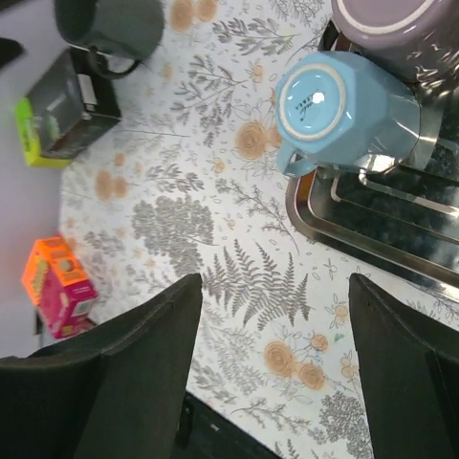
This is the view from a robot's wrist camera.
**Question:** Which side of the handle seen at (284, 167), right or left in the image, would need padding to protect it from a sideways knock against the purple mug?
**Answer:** right

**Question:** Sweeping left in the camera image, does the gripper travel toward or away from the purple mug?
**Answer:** away from

